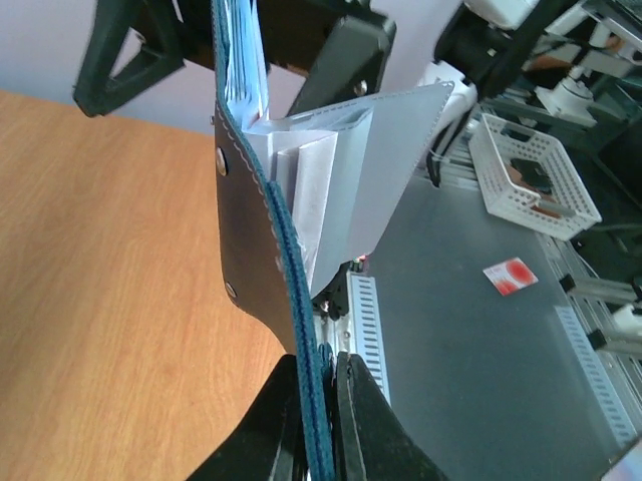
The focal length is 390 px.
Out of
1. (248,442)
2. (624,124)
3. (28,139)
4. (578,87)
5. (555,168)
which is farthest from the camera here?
(624,124)

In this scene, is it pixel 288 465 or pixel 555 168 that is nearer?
pixel 288 465

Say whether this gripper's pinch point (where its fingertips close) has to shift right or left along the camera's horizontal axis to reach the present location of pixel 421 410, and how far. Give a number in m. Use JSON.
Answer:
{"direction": "right", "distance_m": 0.132}

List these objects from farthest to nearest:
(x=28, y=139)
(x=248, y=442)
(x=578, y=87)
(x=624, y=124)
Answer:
(x=624, y=124) → (x=578, y=87) → (x=28, y=139) → (x=248, y=442)

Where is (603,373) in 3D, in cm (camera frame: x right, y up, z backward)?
(45.0, -21.4, -61.2)

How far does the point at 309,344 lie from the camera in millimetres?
63

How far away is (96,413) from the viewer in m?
0.404

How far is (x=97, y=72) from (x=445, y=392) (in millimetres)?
521

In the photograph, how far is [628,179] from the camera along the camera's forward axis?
5.715ft

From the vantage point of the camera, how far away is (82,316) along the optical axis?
0.465 metres

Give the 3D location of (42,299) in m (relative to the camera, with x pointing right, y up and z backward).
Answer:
(-0.329, -0.074, -0.465)

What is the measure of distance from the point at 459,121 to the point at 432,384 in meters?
0.502

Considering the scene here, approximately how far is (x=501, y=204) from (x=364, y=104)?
0.770m

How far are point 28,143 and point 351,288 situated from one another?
21.92 inches

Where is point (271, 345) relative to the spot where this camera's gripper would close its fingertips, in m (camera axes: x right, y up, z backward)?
(-0.060, -0.105, -0.410)

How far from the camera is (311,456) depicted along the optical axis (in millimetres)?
61

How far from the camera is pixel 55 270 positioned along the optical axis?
49.3cm

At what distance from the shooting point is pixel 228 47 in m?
0.090

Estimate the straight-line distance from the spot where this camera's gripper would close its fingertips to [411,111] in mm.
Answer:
70

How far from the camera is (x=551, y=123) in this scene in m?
1.182

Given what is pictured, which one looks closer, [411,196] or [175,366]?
[175,366]

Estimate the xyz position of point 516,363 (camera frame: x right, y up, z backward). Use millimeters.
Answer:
(296, -188, -582)

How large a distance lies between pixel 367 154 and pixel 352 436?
0.064m

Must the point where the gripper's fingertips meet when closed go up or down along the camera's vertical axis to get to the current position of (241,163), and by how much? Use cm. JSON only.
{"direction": "up", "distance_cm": 4.9}

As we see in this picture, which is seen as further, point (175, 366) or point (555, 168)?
point (555, 168)

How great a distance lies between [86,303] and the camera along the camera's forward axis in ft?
1.564

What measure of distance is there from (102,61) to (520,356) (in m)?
0.636
